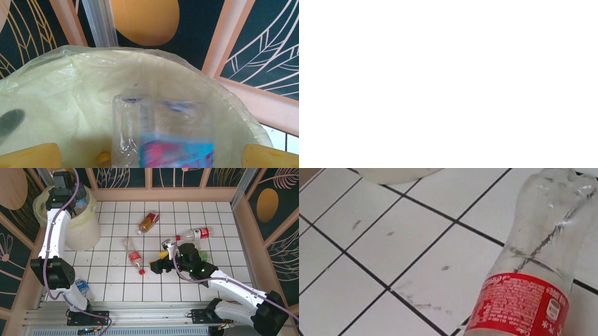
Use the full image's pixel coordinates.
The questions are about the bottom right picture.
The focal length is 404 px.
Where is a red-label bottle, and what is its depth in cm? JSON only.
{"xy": [518, 335], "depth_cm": 25.0}
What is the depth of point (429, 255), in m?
0.412
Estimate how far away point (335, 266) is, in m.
0.478
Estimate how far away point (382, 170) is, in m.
0.497
